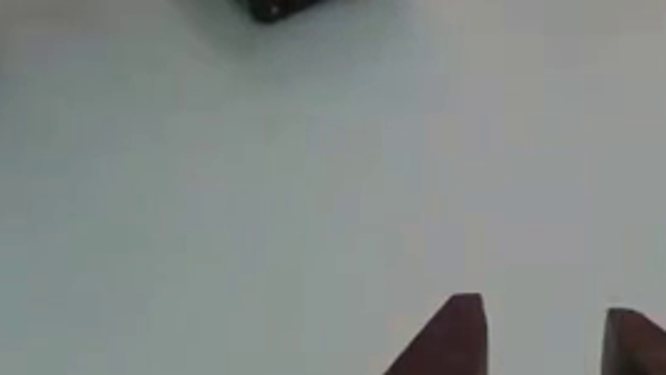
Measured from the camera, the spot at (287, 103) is 40.2 cm away.
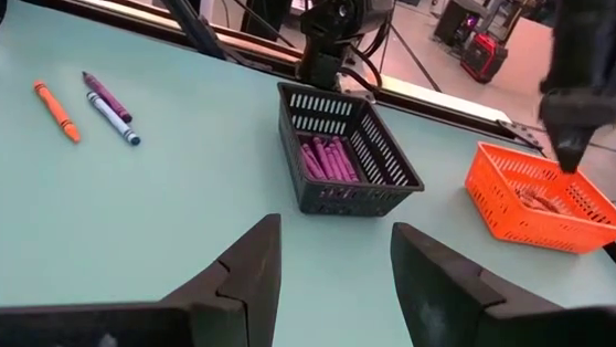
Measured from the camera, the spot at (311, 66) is 47.6 cm away.
